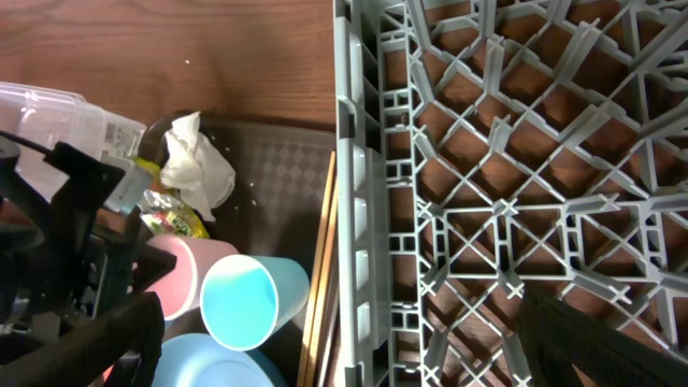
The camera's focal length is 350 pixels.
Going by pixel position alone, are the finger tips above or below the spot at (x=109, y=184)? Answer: Below
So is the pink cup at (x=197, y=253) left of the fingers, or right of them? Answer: Left
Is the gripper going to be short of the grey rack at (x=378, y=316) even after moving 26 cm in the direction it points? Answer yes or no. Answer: No
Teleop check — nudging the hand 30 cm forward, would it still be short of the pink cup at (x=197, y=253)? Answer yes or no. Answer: No
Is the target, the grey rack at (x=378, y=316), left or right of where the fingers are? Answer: Right
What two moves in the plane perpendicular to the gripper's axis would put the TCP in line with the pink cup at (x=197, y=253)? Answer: Left by 13.0 cm, down by 10.9 cm
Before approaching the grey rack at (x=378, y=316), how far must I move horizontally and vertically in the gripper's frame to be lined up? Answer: Right by 3.1 cm, down by 14.1 cm
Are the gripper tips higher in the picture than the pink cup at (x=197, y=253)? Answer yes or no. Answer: No
